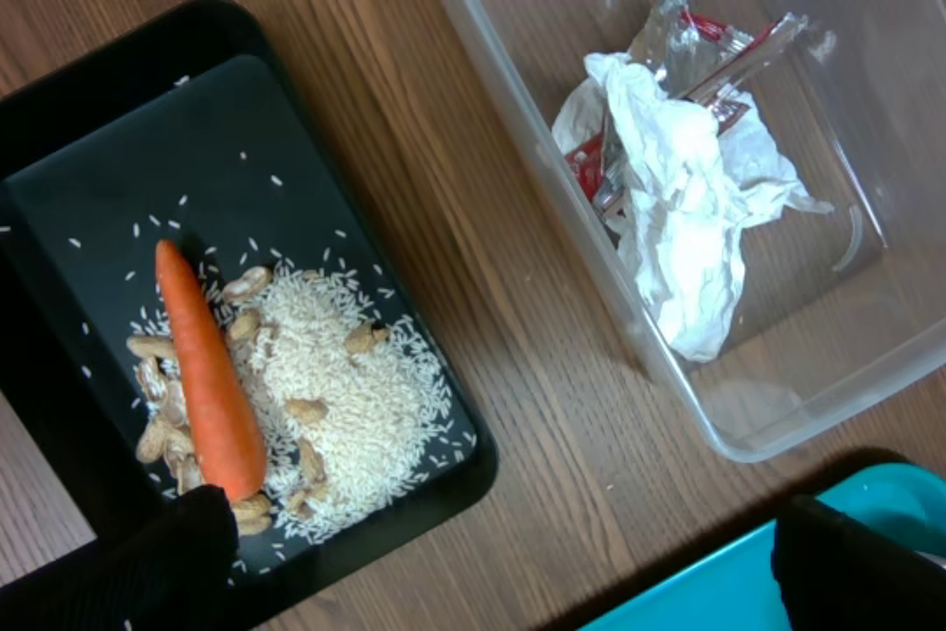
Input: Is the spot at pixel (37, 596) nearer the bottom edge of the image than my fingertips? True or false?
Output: true
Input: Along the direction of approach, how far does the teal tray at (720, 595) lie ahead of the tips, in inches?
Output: approx. 6.1 inches
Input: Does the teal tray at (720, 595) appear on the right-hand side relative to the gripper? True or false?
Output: true
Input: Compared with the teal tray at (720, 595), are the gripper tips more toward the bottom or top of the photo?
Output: top
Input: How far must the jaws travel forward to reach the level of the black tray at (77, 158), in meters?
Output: approx. 0.226 meters
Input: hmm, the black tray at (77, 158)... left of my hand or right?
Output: left
